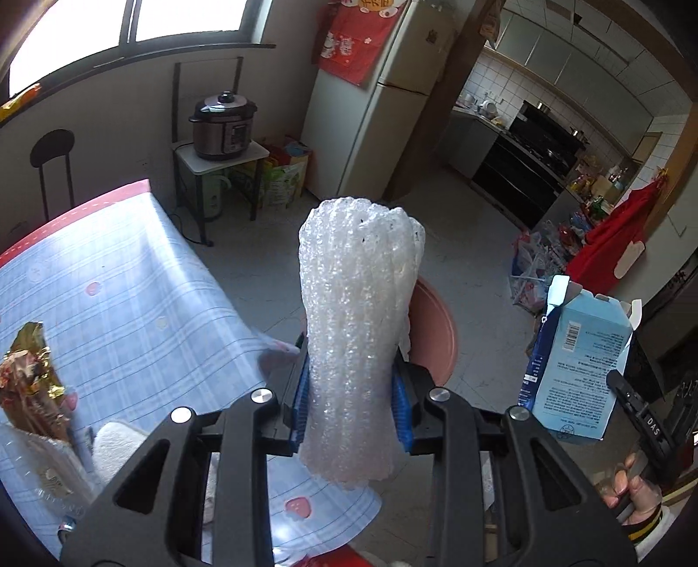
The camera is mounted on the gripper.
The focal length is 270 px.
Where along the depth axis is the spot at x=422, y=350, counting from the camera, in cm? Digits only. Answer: 49
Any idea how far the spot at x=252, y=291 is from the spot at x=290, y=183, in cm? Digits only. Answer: 68
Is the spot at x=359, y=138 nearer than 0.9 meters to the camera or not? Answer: no
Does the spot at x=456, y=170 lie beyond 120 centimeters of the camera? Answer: yes
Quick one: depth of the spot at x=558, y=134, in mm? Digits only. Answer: 2006
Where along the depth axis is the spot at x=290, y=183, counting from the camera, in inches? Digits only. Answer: 57
